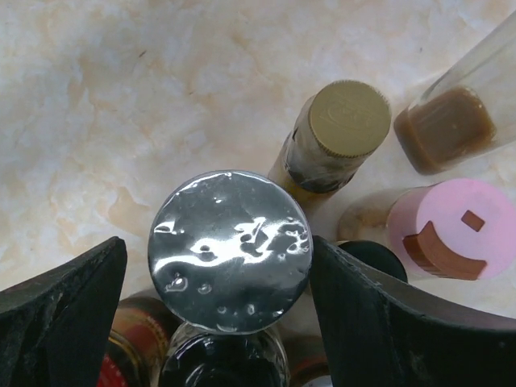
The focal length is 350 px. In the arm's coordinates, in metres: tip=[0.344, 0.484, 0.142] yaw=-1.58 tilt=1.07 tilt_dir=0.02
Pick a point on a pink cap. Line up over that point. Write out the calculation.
Pink cap: at (454, 223)
Where the gripper would land: (215, 243)
Error right in the image ≈ 0.107 m
Error up in the image ≈ 0.010 m
Image right, in the arm's axes = (cos(yaw), sin(yaw)) = (cos(-1.58), sin(-1.58)) = (-0.009, -1.000)
Image up, in the arm's axes = (-sin(yaw), cos(yaw)) = (1.000, -0.009)
Move = error right · image right + error up · image up = 0.107 · (-0.009, -1.000) + 0.010 · (1.000, -0.009) = (0.009, -0.107) m
New position = tip + move = (0.344, 0.484) + (0.009, -0.107) = (0.353, 0.377) m
Length of the move = √(0.009² + (-0.107)²) = 0.107 m
Already lined up (within 0.02 m)? 0.107 ≥ 0.02, so no
